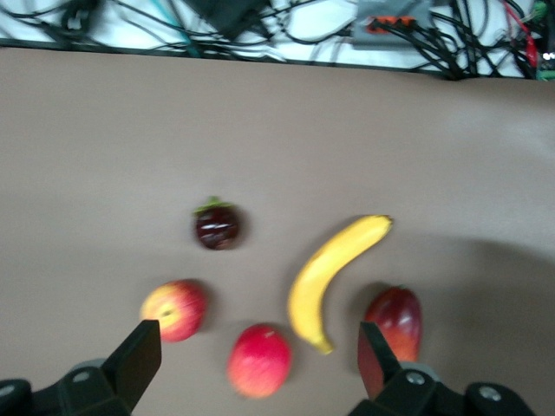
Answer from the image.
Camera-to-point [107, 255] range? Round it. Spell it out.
nineteen inches
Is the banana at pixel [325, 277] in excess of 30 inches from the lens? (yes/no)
no
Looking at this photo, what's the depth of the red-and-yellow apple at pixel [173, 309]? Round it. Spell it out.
sixteen inches
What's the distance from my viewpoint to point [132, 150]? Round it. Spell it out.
nineteen inches
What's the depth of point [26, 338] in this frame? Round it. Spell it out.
nineteen inches
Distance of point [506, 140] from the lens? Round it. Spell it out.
seventeen inches
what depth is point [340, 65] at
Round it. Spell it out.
eighteen inches
